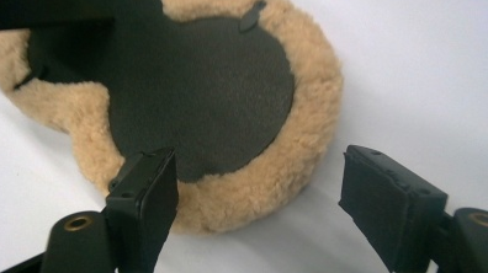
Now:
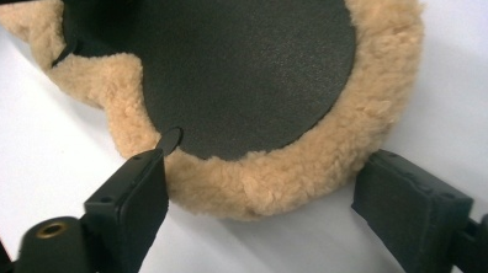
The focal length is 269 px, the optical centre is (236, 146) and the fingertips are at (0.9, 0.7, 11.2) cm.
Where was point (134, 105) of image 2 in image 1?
[100, 130]
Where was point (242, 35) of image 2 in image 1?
[201, 73]
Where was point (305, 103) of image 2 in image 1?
[253, 135]
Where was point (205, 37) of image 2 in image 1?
[169, 73]
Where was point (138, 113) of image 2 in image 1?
[104, 138]
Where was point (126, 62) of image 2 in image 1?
[93, 90]
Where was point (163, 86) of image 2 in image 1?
[128, 115]
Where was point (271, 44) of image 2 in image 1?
[226, 84]
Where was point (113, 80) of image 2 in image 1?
[80, 107]
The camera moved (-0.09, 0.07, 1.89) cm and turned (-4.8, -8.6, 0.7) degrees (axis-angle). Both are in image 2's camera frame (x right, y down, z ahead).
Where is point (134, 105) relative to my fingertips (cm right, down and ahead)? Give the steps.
Same point in image 1: (100, 130)
Lens distortion: small, but the point shifts too little to triangulate reliably
Depth ≈ 11.1 cm
Right of the camera = (x - centre x) * depth / focal length = (134 - 236) * 11.1 / 269 = -4.2 cm
Down from the camera = (y - centre y) * depth / focal length = (105 - 146) * 11.1 / 269 = -1.7 cm
Offset = (right, down, depth) - fingertips = (-4.2, -1.7, 11.1) - (0.9, 0.7, 11.2) = (-5.1, -2.4, -0.1) cm
Would the fingertips close on that exact spot? no
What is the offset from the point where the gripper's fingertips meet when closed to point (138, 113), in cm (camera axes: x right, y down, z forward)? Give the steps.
Same point in image 1: (104, 138)
Lens distortion: small
With the camera's turn undone = (104, 138) rotated by (4.8, 8.6, -0.7) degrees = (150, 118)
Shift in x = 150 - 138 = 12 px
Pixels from centre = 150 - 236 = -86 px
Depth = (focal length * move right - pixels from centre * move ahead) / shift = (269 * (-0.09) - (-86) * 1.89) / 12 = (-24.21 - (-162.54)) / 12 = 138.33 / 12 = 11.5 cm
Right of the camera = (x - centre x) * depth / focal length = (138 - 236) * 11.5 / 269 = -4.2 cm
Down from the camera = (y - centre y) * depth / focal length = (113 - 146) * 11.5 / 269 = -1.4 cm
Offset = (right, down, depth) - fingertips = (-4.2, -1.4, 11.5) - (0.9, 0.7, 11.2) = (-5.1, -2.1, 0.3) cm
Would the fingertips close on that exact spot? no
